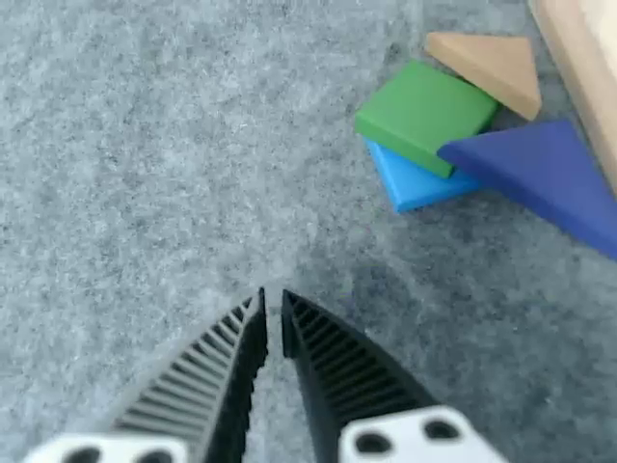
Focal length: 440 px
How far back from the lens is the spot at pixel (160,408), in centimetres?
8.1cm
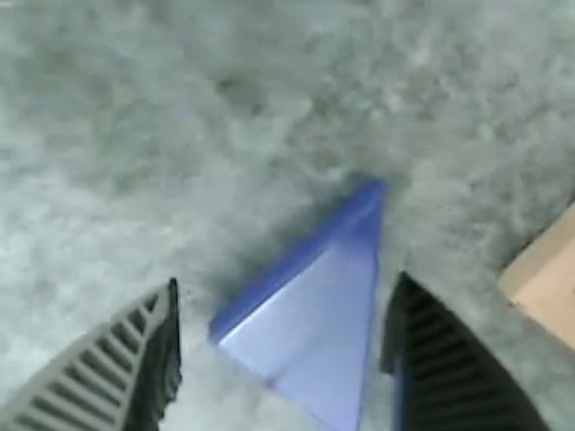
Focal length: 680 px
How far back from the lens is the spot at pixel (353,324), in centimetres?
13.8cm
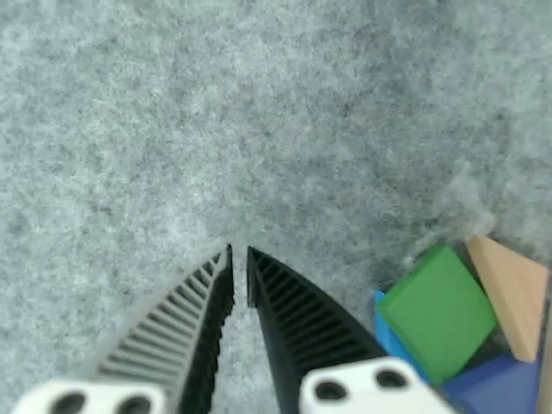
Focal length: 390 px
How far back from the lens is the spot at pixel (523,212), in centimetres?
14.1cm
